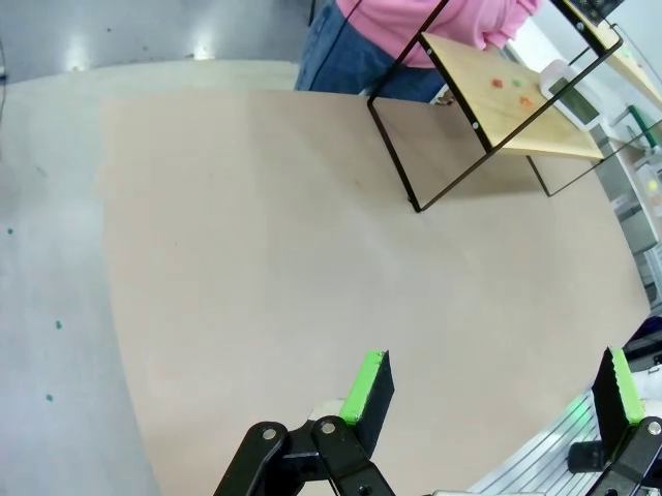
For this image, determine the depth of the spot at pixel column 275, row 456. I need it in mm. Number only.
85
